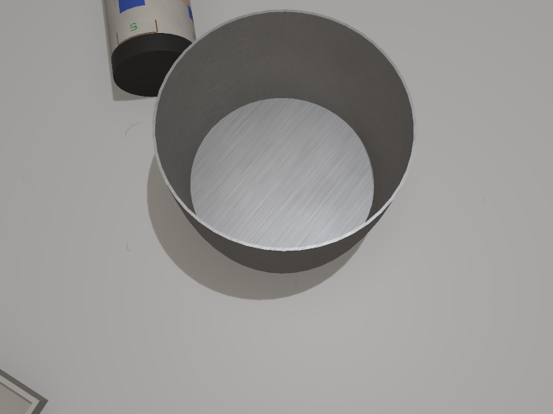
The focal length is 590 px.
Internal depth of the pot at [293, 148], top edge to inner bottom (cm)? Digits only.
10.7
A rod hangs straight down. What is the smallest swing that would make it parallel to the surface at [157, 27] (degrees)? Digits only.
76
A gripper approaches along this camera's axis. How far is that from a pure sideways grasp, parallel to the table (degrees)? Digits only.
73
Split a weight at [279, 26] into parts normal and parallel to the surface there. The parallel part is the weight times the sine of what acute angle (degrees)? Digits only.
90
